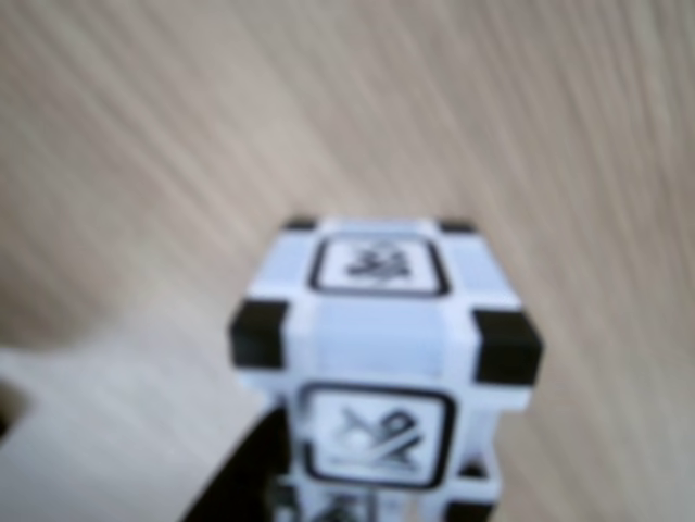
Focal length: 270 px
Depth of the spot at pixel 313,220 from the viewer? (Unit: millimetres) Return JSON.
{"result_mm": 105}
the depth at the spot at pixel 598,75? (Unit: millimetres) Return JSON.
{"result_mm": 90}
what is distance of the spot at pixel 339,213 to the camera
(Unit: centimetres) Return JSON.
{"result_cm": 10.4}
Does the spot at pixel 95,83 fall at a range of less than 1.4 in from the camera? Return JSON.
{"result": false}
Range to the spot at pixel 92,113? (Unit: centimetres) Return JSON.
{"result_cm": 8.7}
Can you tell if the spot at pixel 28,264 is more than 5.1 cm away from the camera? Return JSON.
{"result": true}
